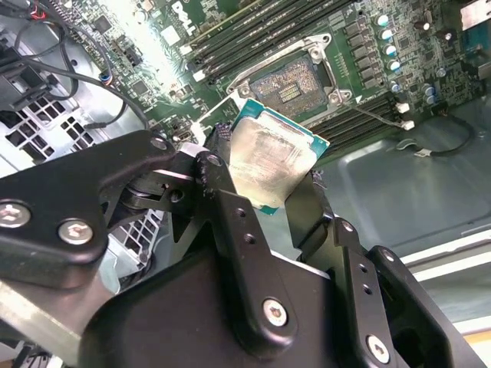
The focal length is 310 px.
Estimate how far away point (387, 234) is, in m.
0.23
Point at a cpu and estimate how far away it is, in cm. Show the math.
Position in the image: (273, 165)
Opposite edges: (230, 138), (302, 180)
Size in the image = sqrt((302 - 230)^2 + (180 - 138)^2) = 83 px
Physical size: about 4.2 cm
Distance = focal length * physical size / size in the image = 310 * 4.2 / 83 = 15.7 cm
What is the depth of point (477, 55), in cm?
25.8
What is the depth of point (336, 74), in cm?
27.5
